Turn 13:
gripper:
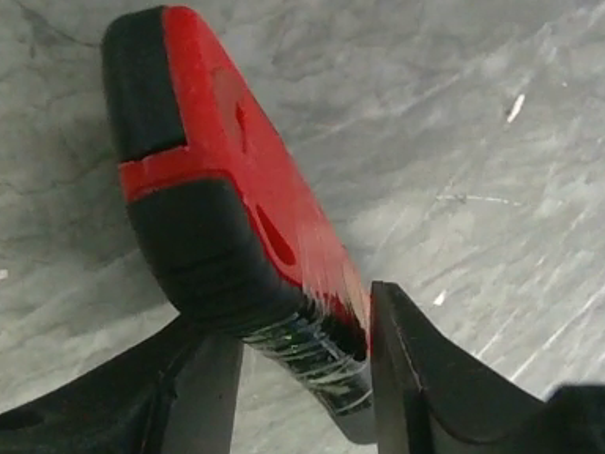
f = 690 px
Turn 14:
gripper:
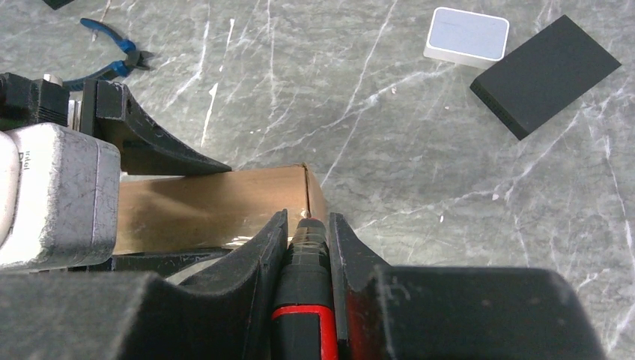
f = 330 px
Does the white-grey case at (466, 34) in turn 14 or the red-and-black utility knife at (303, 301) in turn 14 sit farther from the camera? The farther one is the white-grey case.
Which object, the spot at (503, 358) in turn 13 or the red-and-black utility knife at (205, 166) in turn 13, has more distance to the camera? Farther: the spot at (503, 358) in turn 13
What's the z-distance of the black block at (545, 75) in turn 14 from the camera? 0.420 meters from the camera.
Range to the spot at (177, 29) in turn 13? Roughly 0.090 meters from the viewpoint.
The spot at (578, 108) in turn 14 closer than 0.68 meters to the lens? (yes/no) yes
